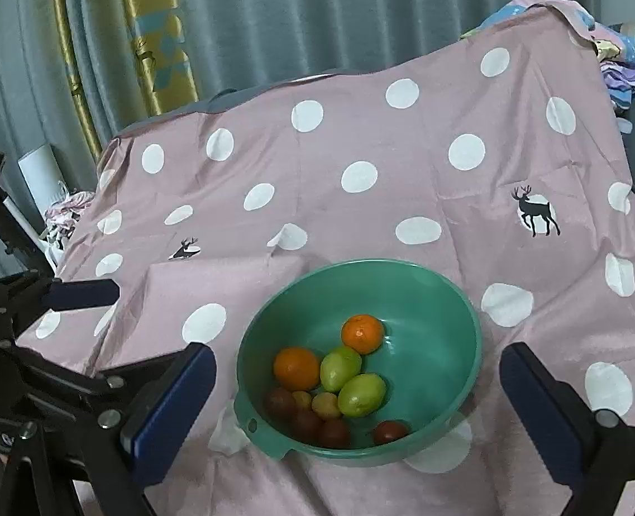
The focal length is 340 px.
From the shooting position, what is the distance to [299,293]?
0.350m

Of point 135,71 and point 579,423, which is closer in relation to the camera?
point 579,423

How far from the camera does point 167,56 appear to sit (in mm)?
936

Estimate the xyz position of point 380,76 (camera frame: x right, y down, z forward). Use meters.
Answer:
(0.120, -0.371, 0.622)

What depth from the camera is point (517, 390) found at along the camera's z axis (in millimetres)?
85

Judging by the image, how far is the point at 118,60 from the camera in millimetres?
916

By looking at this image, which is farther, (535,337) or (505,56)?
(505,56)

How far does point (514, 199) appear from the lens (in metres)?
0.472

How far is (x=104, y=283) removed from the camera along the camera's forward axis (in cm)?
20.1

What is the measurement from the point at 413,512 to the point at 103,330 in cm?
45.0

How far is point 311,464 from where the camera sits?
0.837 ft

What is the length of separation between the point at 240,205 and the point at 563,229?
0.585 meters

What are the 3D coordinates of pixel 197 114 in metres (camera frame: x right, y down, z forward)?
(-0.278, -0.317, 0.691)

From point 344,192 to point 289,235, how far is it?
149mm

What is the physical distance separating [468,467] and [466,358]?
97mm

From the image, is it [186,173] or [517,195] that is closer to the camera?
[517,195]

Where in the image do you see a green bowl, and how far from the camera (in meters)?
(449, 308), 0.294 meters

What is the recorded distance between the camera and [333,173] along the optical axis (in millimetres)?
639
